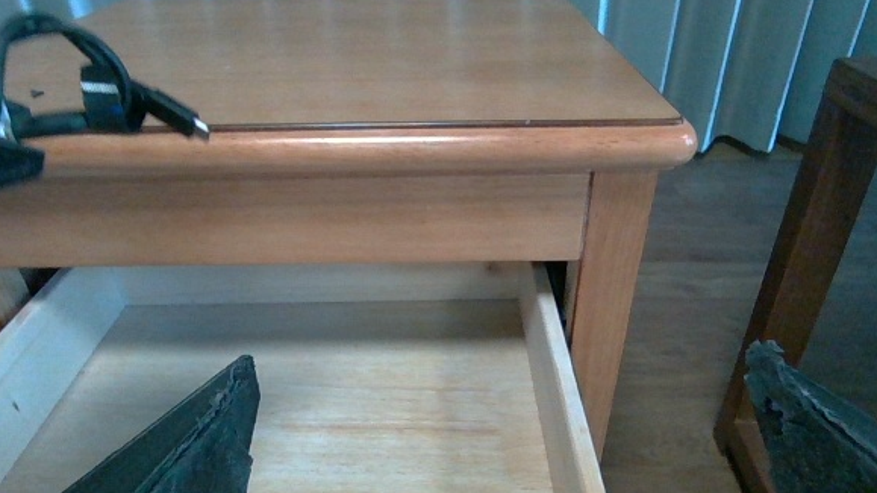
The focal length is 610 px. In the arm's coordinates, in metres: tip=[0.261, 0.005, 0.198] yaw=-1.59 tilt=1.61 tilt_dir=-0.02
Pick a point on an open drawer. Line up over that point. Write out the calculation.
Open drawer: pixel (414, 396)
Going straight down, the gripper lands: below the image
Gap right in the image ≈ -0.037 m
Gap up in the image ≈ 0.236 m
Image right, in the arm's axes = (cos(yaw), sin(yaw)) = (cos(-1.59), sin(-1.59)) = (-0.019, -1.000)
Image up, in the arm's axes = (-sin(yaw), cos(yaw)) = (1.000, -0.019)
Move = gap right * image right + gap up * image up = -0.037 * (-0.019, -1.000) + 0.236 * (1.000, -0.019) = (0.237, 0.033) m
Target = tip + move = (0.261, 0.005) + (0.237, 0.033) = (0.498, 0.038) m
Length of the move = sqrt(0.237^2 + 0.033^2) = 0.239 m
Lined up before the move (within 0.02 m)? 0.239 >= 0.02, so no
